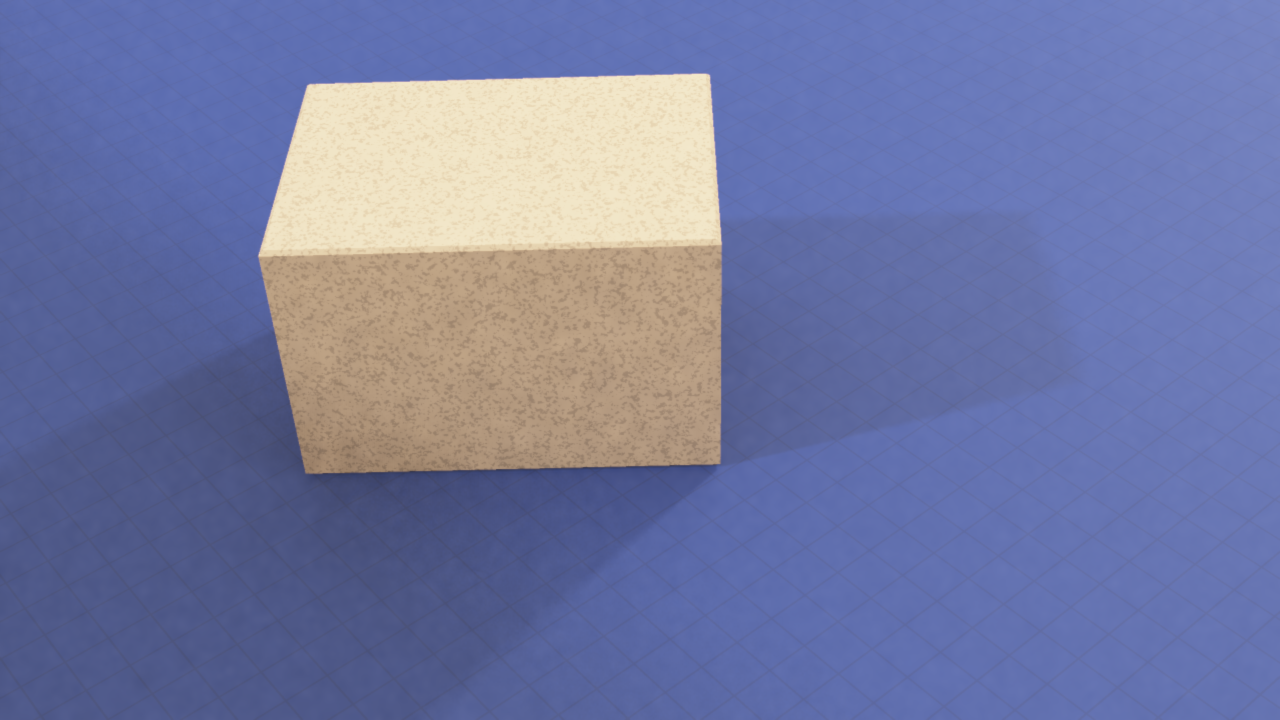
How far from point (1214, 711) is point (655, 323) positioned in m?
0.120

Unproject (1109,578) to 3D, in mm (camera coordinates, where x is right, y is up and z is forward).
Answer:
(87, -41, 311)

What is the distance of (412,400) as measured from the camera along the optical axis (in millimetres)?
325

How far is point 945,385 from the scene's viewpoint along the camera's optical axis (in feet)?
1.160

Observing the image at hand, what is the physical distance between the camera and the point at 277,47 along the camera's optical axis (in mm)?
472

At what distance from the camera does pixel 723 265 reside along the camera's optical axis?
38.8 cm

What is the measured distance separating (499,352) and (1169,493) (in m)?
0.134

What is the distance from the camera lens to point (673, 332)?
1.029 feet

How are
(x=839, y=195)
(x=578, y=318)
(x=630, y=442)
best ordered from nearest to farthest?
(x=578, y=318) → (x=630, y=442) → (x=839, y=195)

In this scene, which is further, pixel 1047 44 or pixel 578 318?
pixel 1047 44

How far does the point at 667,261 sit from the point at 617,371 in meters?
0.028

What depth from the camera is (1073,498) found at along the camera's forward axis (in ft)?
1.072

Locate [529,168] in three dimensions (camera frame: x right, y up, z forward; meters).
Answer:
(-0.021, 0.037, 0.320)

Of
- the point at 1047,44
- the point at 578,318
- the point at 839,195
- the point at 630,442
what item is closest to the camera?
the point at 578,318

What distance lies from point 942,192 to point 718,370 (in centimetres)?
11.5

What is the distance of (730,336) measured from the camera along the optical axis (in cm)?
36.8

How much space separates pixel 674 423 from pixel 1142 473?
0.307 ft

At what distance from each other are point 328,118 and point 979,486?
0.149 m

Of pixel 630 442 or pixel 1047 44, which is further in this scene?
pixel 1047 44

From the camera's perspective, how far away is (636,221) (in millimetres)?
306

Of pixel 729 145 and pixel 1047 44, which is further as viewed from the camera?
pixel 1047 44

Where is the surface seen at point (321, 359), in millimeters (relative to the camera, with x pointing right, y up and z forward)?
(-61, 0, 318)

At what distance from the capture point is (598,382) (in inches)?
12.67
